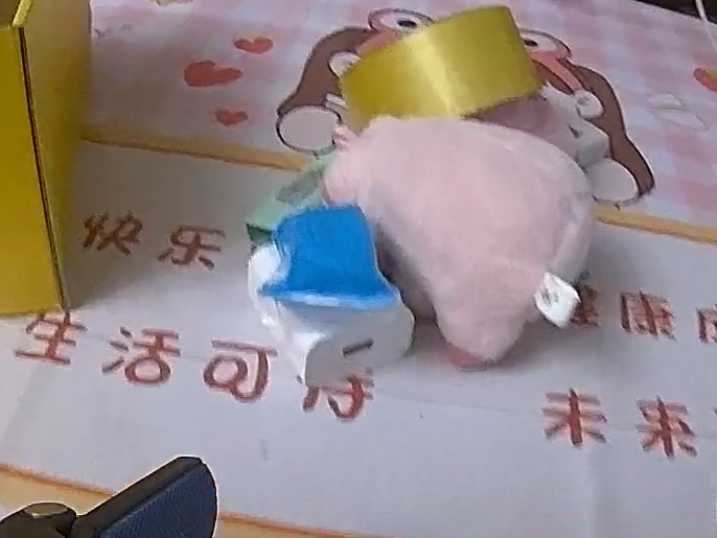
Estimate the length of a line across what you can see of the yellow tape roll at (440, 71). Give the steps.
Physical size ≈ 8.5 cm
Edges: (342, 98), (526, 47)
Size in pixels = sqrt((526 - 342)^2 + (98 - 47)^2) = 191 px
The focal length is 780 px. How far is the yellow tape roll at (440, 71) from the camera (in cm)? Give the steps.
Depth = focal length * physical size / size in pixels = 780 * 8.5 / 191 = 34.7 cm
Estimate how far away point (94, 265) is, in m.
0.30
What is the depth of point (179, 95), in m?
0.40
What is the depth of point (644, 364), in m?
0.32
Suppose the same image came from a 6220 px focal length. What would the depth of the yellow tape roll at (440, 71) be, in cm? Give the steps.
Depth = focal length * physical size / size in pixels = 6220 * 8.5 / 191 = 276.8 cm
